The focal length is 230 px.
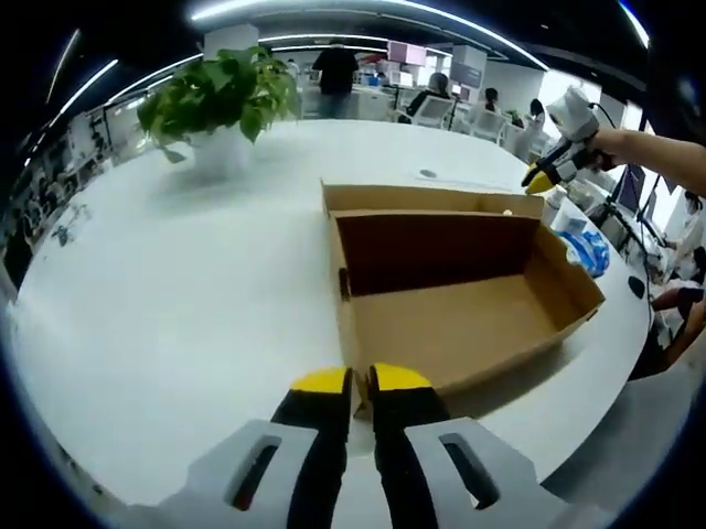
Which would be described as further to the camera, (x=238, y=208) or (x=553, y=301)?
(x=238, y=208)

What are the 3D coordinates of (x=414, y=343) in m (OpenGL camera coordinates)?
(0.051, -0.079, -0.214)

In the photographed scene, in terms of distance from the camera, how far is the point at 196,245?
0.284 m

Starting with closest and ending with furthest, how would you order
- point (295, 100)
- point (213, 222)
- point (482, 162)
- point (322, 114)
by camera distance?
point (213, 222) → point (295, 100) → point (482, 162) → point (322, 114)

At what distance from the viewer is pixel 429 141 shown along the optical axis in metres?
0.752

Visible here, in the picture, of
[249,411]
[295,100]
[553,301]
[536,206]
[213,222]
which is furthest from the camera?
[295,100]

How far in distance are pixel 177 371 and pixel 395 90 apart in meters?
3.928

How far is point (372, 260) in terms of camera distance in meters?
0.239

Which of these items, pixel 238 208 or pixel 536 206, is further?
pixel 238 208

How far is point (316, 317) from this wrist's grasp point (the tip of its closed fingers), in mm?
113

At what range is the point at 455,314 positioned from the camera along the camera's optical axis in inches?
9.51

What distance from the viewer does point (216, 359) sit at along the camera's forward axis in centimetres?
18.0

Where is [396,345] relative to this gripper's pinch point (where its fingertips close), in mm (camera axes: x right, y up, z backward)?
(36, -29, -87)

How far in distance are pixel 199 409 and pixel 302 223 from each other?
279mm

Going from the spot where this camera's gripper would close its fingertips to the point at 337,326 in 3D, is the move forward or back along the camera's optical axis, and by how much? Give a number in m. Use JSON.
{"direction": "forward", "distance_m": 0.099}

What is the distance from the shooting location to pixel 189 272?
0.247m

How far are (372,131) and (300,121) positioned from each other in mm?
324

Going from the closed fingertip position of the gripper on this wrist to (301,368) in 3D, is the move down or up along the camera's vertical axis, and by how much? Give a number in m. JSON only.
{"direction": "down", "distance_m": 0.045}

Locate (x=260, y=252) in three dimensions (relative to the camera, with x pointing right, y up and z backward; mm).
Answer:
(-132, 12, -285)

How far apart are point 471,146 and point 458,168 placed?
39.6 cm

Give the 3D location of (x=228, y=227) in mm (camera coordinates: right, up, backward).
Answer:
(-205, 54, -315)

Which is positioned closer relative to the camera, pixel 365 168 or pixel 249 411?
pixel 249 411

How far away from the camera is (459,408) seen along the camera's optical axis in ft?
0.558

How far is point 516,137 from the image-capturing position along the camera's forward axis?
256.9 centimetres

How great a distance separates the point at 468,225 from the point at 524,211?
15.9cm

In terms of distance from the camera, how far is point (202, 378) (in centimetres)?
16.3

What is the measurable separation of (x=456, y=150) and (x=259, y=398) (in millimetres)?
876
